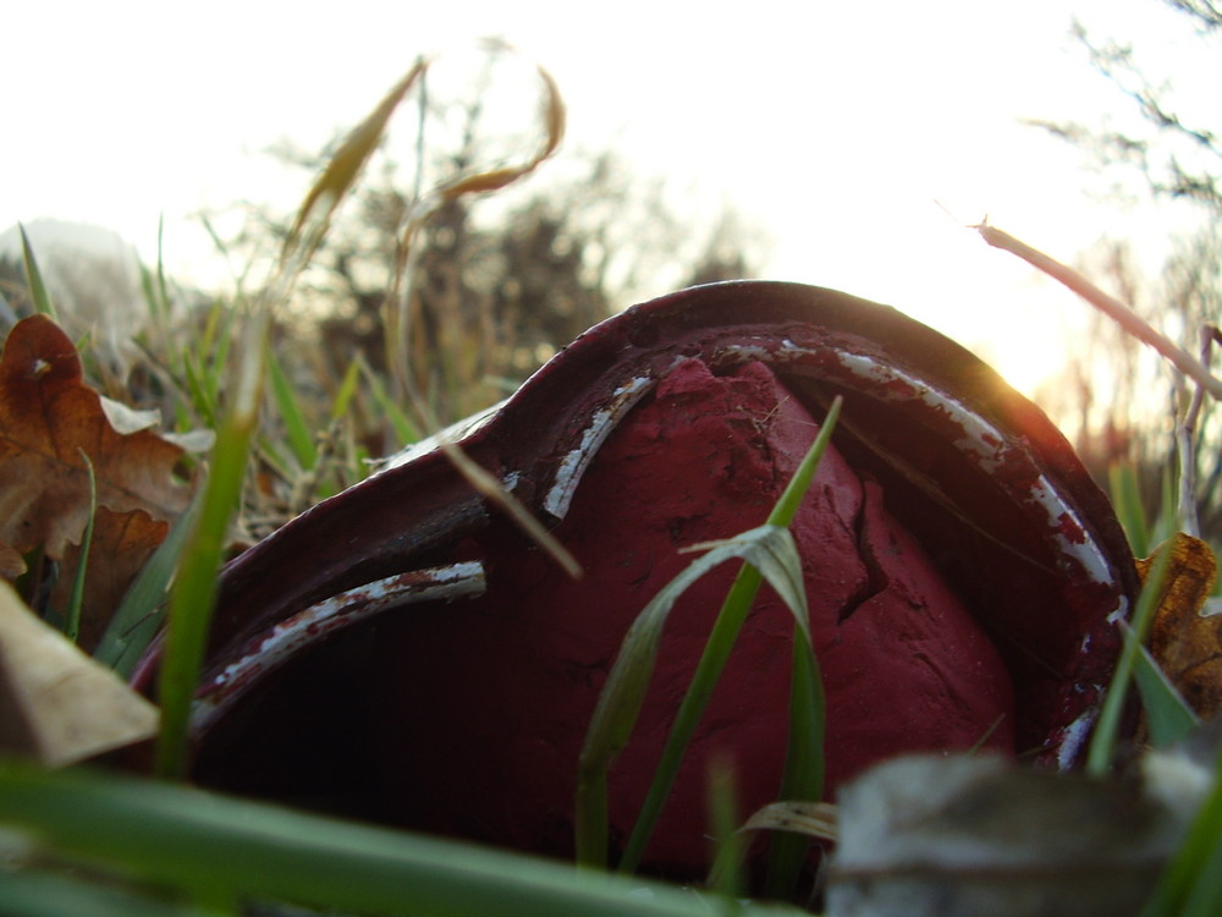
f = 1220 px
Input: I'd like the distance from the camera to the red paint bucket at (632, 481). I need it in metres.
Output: The red paint bucket at (632, 481) sits about 0.139 m away.
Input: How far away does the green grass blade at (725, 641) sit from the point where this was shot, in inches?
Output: It's roughly 4.2 in from the lens.
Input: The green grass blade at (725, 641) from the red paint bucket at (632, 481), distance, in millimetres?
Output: Estimated: 36 mm.
